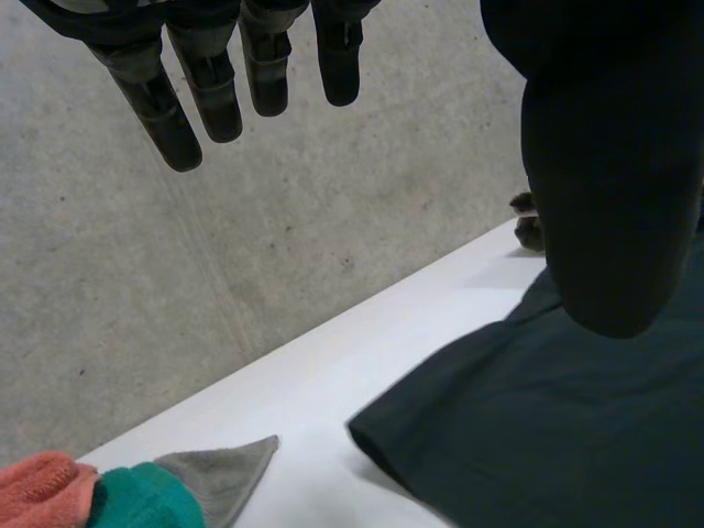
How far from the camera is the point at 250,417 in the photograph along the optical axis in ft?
1.540

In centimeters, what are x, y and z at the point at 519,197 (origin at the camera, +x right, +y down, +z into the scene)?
(23.5, -9.9, 60.7)

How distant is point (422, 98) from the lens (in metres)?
0.835

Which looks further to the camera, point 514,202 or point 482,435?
point 514,202

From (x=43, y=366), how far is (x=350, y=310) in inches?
17.26

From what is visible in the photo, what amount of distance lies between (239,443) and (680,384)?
1.195 ft

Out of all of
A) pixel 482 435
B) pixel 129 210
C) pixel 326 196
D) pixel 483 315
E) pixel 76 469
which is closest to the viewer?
pixel 482 435

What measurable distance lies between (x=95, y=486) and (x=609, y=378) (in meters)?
0.398

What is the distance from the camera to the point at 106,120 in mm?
578

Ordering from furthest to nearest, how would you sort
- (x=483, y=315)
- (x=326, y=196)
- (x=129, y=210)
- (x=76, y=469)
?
1. (x=326, y=196)
2. (x=129, y=210)
3. (x=483, y=315)
4. (x=76, y=469)

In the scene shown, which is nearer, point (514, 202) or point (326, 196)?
point (514, 202)

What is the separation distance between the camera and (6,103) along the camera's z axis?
1.729 feet

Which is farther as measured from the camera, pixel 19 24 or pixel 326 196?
pixel 326 196

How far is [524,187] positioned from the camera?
966 mm

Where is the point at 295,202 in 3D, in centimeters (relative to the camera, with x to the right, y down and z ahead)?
(-9.5, -10.6, 70.8)

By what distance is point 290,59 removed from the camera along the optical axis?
70.5 centimetres

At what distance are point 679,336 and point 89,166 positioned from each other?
0.668 meters

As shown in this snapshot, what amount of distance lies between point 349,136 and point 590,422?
0.609 m

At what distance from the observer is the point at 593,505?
0.693 feet

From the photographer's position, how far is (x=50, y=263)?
0.547 meters

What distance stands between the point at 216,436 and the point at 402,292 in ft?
1.219

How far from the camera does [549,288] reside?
0.466 meters

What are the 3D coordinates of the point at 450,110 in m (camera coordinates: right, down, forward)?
(0.196, -0.317, 0.866)
